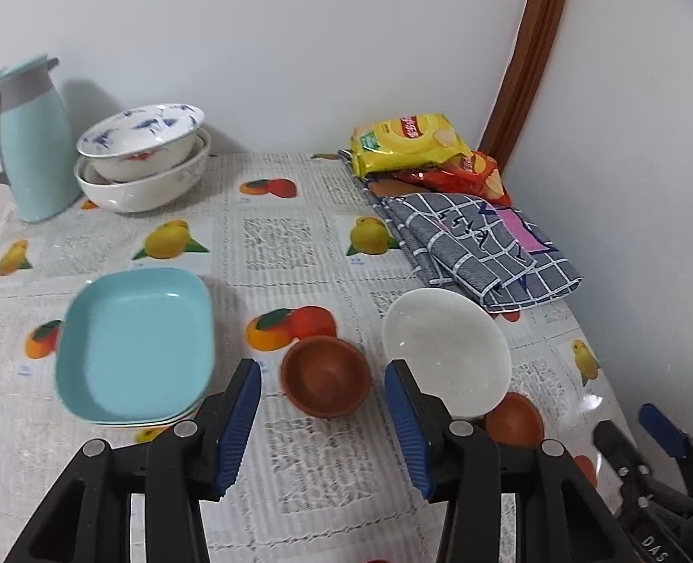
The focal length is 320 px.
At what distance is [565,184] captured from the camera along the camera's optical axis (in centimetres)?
50.2

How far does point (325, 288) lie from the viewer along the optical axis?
1.107ft

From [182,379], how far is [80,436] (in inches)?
4.41

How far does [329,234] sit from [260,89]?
0.28 meters

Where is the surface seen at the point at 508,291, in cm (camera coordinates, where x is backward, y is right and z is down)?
(-37.3, 20.7, 1.2)

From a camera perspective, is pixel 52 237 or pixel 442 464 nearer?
pixel 442 464

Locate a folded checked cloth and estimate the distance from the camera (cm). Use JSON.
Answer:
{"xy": [479, 247], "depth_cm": 40.2}

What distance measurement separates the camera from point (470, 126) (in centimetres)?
61.9

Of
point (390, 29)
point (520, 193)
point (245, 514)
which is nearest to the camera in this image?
point (245, 514)

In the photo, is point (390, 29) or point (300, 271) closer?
point (300, 271)

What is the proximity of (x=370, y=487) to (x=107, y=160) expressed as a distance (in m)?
0.42

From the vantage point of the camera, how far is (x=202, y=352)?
0.781ft

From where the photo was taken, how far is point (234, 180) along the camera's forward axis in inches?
17.32

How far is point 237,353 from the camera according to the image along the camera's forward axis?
0.866 feet

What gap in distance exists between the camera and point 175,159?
13.27 inches

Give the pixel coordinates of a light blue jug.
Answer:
[32,142]

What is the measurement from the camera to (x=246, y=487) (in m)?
0.19

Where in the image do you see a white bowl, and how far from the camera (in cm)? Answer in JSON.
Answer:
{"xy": [445, 359], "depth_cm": 29.8}

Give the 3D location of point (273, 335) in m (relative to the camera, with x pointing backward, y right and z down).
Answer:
(-0.283, -0.066, 0.049)

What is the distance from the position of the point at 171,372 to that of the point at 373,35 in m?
0.56
